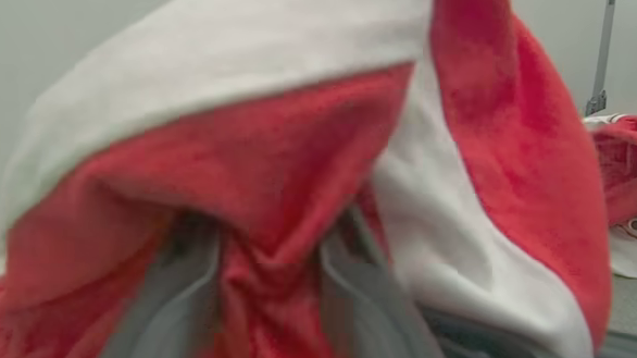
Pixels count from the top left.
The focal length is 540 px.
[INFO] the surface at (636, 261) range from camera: 19 inches
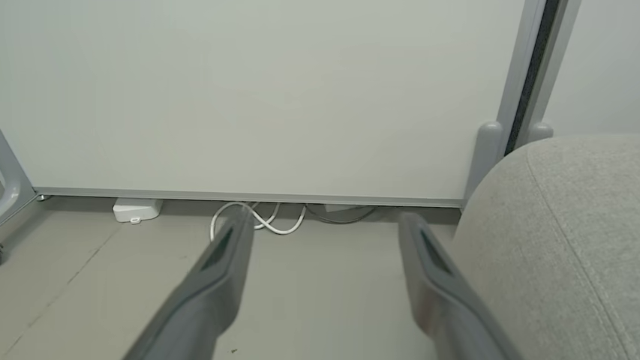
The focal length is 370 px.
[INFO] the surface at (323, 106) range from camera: 25 inches
